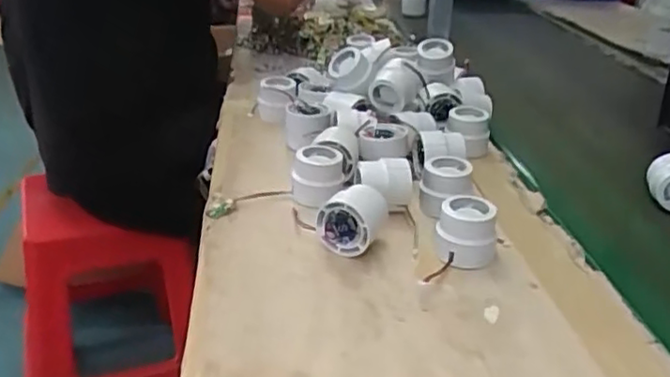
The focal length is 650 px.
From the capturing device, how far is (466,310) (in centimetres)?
51.7

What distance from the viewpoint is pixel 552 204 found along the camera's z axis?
2.780 ft

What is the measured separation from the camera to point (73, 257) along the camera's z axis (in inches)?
44.80

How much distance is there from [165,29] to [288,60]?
232 mm

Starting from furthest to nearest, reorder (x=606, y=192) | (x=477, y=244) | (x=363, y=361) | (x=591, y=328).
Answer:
(x=606, y=192) > (x=477, y=244) > (x=591, y=328) > (x=363, y=361)

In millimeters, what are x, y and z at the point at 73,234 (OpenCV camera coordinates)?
(-462, 82, 1141)

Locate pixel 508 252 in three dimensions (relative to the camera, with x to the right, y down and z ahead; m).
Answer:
(0.161, 0.060, 0.602)

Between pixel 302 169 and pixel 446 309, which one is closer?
pixel 446 309

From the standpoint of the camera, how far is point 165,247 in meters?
1.176

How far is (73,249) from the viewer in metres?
1.132

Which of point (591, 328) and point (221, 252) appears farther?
point (221, 252)

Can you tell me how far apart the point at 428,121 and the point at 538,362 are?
0.382 meters

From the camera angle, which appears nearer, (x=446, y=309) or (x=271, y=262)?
(x=446, y=309)

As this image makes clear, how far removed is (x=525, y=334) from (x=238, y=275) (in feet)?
0.773

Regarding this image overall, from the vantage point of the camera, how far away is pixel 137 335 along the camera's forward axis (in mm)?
1682

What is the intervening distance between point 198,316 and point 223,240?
0.423 ft

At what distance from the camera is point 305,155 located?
668mm

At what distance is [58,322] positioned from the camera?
1.183 m

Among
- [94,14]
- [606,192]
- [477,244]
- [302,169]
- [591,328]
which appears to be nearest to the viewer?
[591,328]

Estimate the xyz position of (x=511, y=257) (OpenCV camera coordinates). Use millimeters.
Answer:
(164, 64, 599)

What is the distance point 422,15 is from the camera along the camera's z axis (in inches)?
64.45

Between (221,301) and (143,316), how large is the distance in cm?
126.1

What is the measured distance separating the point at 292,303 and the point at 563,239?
0.879ft
